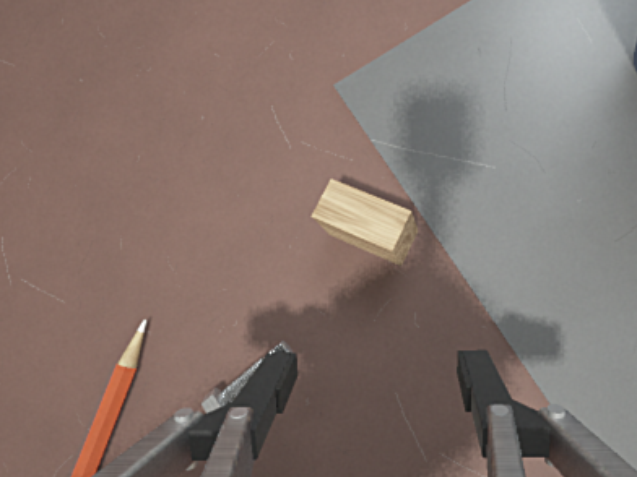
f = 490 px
### Say the depth of the point at (576, 83). Report lengths in centimeters. Leave out the unit.
22.3

### Tell me the distance between the block at (366, 221) and the point at (576, 83). Report lengths in centimeters. Leave out the unit.
12.6

### Distance of the point at (306, 424) from the lens in centimeters? Leave out the unit.
21.9

### checking depth order, the pencil at (86, 463) or the point at (151, 227) nearer the camera?
pencil at (86, 463)

### Give me the range from the camera to the block at (366, 221). Report lengths in centimeters. Leave out the unit.
20.7

